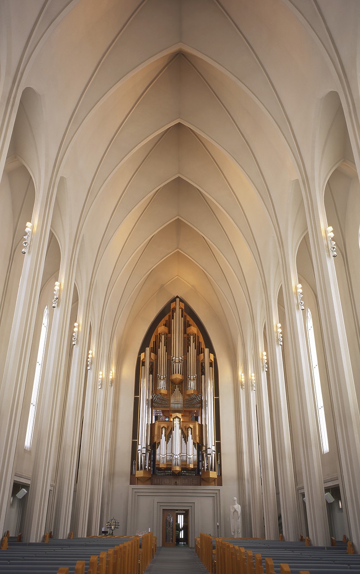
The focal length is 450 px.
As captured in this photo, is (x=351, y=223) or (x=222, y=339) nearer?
(x=351, y=223)

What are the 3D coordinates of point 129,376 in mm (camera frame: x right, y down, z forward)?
(-2783, 4980, 25125)

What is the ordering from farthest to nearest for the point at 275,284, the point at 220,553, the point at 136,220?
the point at 136,220
the point at 275,284
the point at 220,553

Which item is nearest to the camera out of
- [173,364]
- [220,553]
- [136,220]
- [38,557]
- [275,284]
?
[38,557]

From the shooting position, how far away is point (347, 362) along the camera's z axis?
998 cm

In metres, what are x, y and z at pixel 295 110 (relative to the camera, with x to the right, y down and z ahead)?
(3.15, -4.85, 12.37)

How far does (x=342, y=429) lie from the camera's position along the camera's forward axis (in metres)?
9.55

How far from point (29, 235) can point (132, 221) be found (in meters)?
9.85

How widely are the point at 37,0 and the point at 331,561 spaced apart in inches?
462

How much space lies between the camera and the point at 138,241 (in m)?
21.3

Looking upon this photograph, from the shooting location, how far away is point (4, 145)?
8609mm

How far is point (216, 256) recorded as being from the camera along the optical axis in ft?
74.9

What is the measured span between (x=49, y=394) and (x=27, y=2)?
940 centimetres

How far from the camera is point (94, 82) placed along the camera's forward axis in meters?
13.0

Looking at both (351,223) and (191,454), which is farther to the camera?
(191,454)

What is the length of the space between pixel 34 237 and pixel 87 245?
622 cm

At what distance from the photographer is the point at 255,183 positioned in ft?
51.0

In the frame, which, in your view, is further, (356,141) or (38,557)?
(356,141)

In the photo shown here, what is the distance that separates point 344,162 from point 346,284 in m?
4.00

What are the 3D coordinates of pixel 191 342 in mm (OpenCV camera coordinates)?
(658, 3065, 24984)

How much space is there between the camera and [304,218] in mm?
14625

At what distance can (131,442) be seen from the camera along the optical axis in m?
23.5

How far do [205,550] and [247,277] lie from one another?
11.3m
